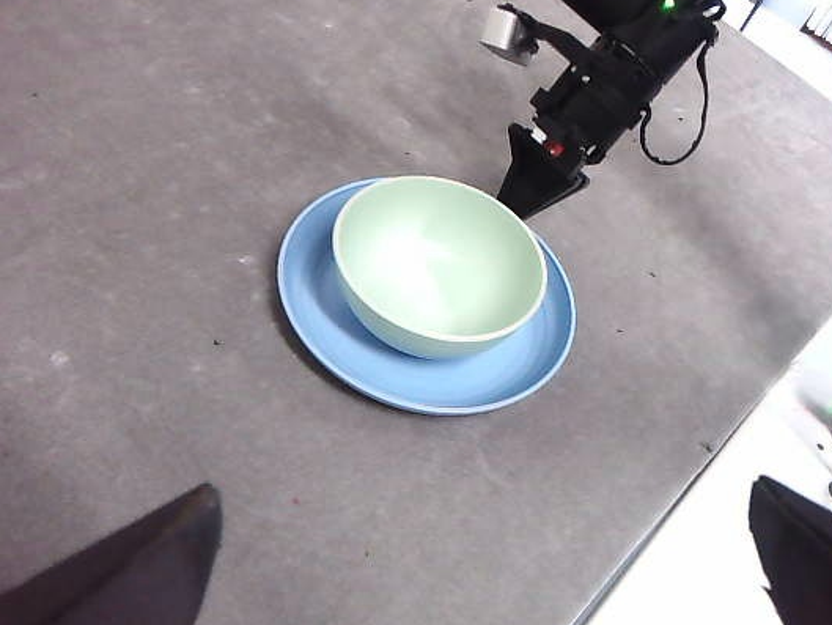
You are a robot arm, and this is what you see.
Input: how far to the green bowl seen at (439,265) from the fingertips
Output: 403 mm
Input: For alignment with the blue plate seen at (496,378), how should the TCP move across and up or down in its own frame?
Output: Right by 4 mm, down by 122 mm
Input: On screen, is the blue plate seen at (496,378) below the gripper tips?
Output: No
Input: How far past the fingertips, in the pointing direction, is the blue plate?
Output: 317 mm
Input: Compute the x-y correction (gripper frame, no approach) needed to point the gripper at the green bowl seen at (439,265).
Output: Left by 36 mm, down by 67 mm
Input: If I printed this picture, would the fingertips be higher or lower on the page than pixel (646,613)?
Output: Higher
